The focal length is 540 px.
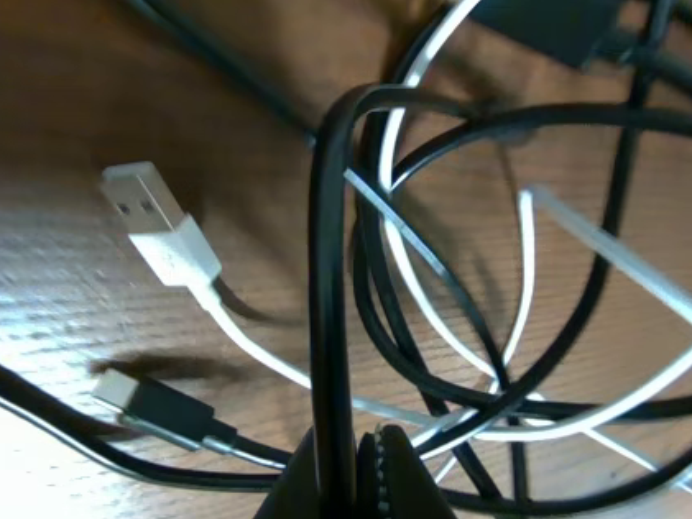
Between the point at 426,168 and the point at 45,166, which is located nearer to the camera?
the point at 45,166

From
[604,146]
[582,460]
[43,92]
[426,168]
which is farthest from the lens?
[582,460]

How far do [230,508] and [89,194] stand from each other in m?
0.10

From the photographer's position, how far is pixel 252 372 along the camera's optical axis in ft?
0.45

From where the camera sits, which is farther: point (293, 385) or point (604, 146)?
point (604, 146)

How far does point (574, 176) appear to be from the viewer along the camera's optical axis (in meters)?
0.18

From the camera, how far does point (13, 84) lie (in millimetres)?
88

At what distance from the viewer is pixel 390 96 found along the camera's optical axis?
0.11 metres

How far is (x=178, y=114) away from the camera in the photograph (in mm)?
103

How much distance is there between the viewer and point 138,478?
0.12m

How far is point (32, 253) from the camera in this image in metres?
0.10

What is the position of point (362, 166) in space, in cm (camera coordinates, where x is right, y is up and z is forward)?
(0.4, 2.2, 12.8)

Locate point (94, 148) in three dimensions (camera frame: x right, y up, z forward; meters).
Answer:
(-0.046, 0.020, 0.098)

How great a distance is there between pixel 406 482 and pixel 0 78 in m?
0.09

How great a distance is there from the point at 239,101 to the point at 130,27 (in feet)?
0.08

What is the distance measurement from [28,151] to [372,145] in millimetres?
70

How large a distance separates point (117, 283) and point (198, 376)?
0.107ft

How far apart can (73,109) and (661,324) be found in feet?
0.91

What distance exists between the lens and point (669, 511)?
406 mm

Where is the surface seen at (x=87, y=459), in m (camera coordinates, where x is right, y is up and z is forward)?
(-0.059, -0.046, 0.122)

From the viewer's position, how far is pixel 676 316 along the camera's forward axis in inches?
10.85

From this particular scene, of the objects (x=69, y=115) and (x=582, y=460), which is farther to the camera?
(x=582, y=460)

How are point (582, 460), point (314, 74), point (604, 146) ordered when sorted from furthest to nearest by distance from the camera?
point (582, 460) → point (604, 146) → point (314, 74)
